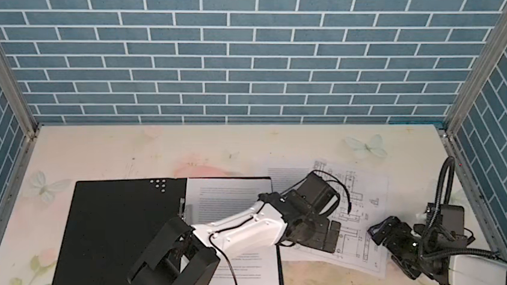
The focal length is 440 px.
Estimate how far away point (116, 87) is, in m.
1.186
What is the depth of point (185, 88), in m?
1.183
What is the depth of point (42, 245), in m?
0.998
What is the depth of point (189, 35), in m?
1.060
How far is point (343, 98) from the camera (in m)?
1.215
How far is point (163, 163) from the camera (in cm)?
116.1
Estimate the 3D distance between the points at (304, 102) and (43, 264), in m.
0.780
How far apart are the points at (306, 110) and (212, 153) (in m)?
0.297
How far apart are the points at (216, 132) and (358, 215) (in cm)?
44.0
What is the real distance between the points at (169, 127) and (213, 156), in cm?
16.9
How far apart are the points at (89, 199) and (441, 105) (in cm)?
98.2
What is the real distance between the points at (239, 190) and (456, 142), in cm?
67.2
